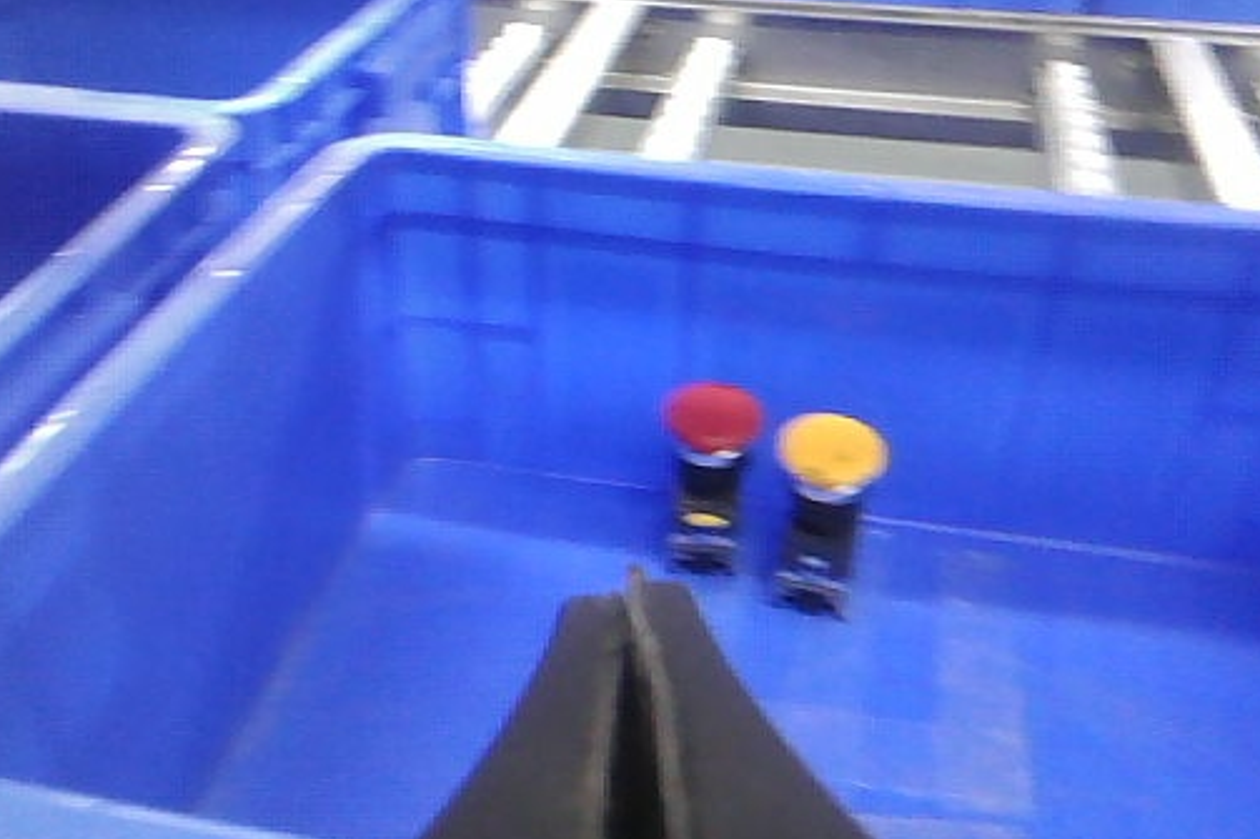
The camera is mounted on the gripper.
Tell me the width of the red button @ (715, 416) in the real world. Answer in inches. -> 1.5 in
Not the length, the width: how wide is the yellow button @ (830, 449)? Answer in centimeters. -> 3.9 cm
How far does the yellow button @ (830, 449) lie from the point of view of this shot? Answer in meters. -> 0.440 m
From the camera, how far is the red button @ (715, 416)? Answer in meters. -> 0.454 m
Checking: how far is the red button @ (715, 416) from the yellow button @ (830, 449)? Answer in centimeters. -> 4.4 cm
